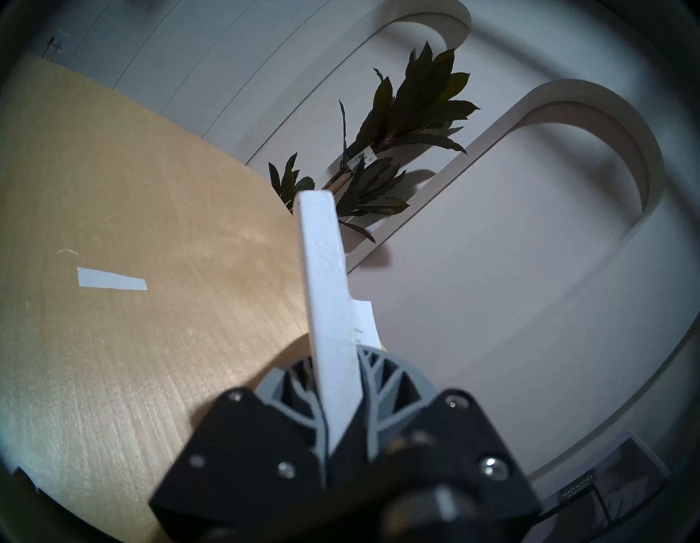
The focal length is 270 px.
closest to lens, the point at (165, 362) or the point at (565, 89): the point at (165, 362)
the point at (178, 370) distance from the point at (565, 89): 182.5 centimeters
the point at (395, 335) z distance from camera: 141.5 centimeters
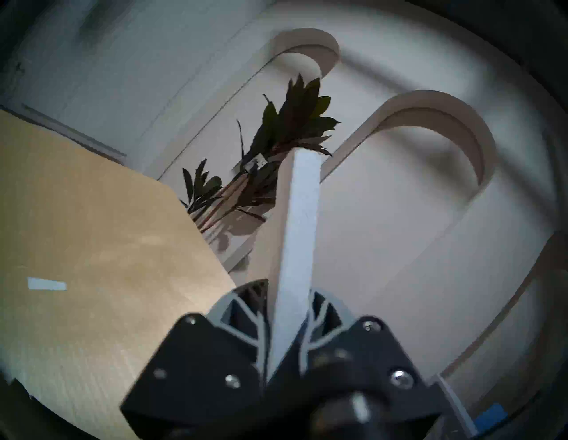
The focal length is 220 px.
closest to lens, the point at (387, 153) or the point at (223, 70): the point at (387, 153)
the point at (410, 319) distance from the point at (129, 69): 274.3 centimeters
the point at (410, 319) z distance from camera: 101.3 centimeters
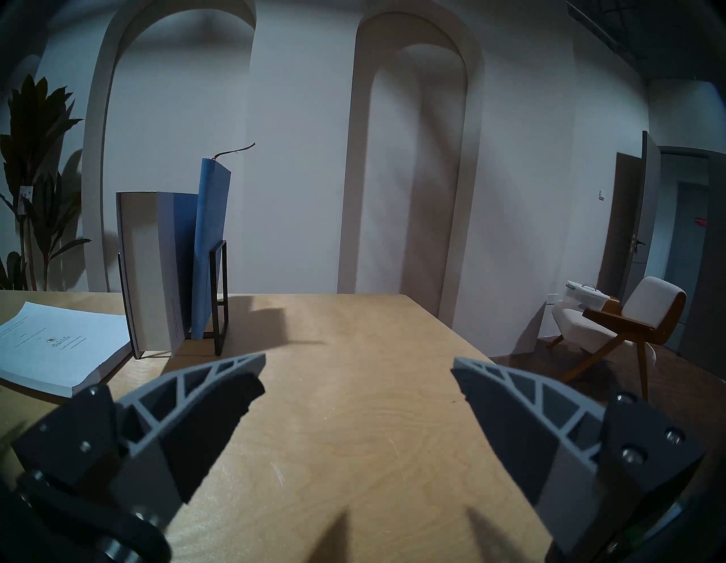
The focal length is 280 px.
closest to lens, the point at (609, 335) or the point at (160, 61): the point at (160, 61)
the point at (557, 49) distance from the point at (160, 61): 254.6 centimeters
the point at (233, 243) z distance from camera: 148.9 centimeters
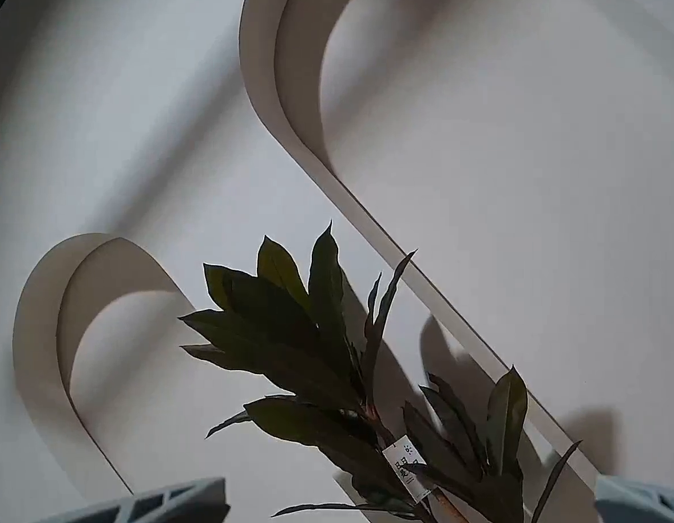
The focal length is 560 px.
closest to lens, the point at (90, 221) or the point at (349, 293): the point at (349, 293)
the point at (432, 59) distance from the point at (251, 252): 69.7 centimeters
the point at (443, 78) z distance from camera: 147.6 centimeters
